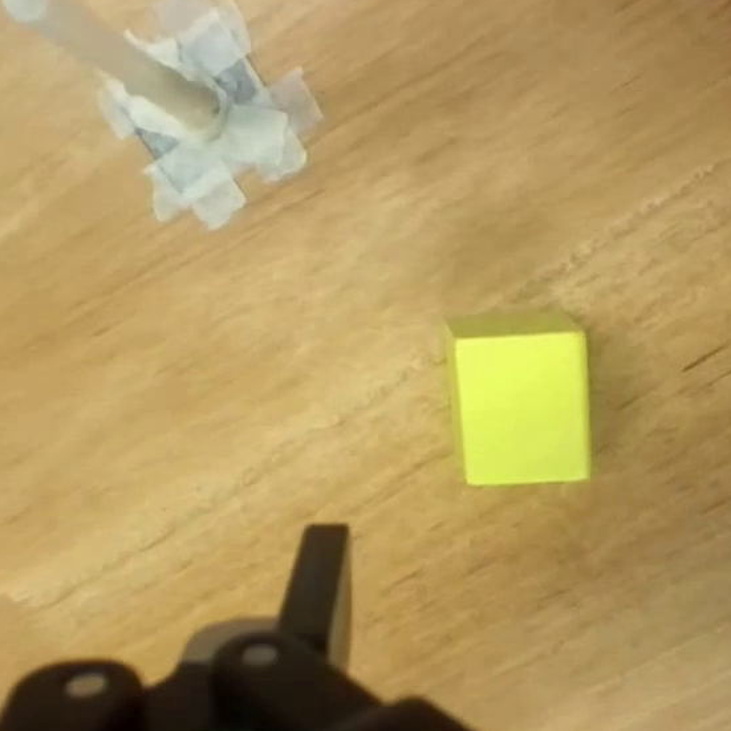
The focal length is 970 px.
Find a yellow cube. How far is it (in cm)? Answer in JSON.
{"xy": [522, 405], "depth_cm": 21.2}
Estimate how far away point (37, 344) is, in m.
0.253
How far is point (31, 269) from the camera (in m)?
0.247
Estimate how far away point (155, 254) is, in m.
0.241
